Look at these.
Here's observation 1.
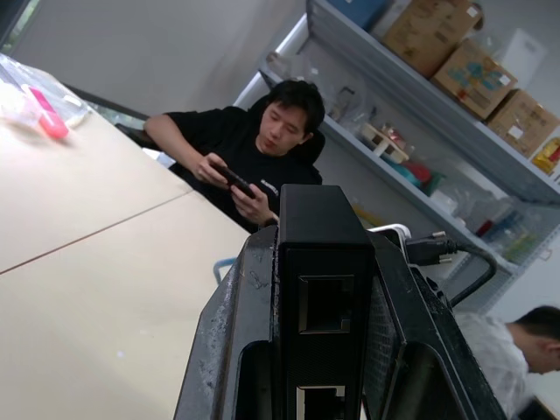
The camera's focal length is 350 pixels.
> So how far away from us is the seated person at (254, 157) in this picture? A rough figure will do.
1126 mm
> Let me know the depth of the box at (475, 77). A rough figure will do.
1400 mm
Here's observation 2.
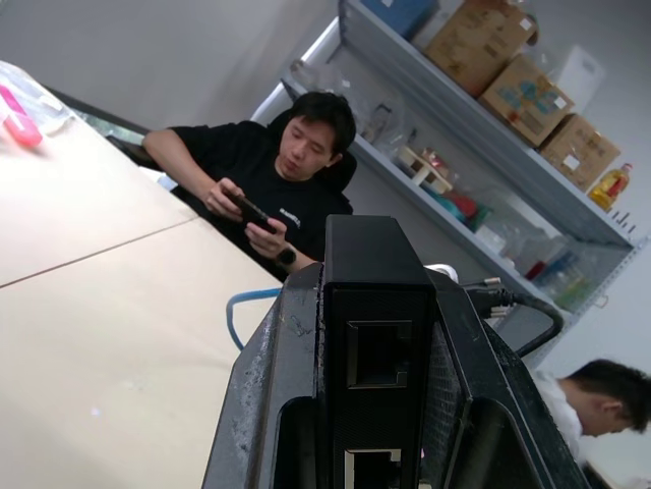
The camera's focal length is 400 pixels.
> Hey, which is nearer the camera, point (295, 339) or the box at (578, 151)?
point (295, 339)
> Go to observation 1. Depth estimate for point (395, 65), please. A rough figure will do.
1432 mm
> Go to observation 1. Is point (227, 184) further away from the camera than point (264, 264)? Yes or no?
yes
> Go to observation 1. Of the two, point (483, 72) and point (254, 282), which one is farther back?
point (483, 72)
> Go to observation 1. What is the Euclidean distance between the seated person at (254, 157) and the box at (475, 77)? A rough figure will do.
998 mm
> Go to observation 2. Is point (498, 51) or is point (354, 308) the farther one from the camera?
point (498, 51)
